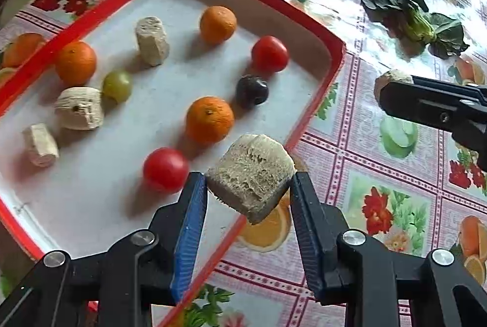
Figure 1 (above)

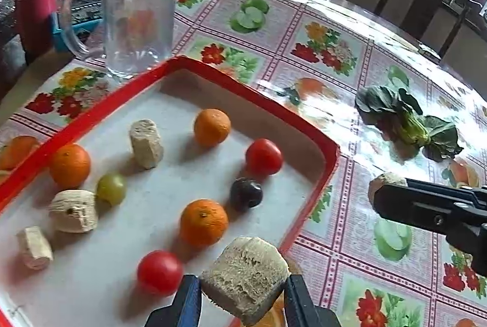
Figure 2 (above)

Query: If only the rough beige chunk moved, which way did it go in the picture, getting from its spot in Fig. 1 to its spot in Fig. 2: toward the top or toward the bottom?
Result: toward the bottom
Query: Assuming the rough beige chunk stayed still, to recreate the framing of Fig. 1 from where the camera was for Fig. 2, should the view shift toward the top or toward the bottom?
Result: toward the bottom
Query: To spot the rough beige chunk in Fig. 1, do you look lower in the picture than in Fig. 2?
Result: no
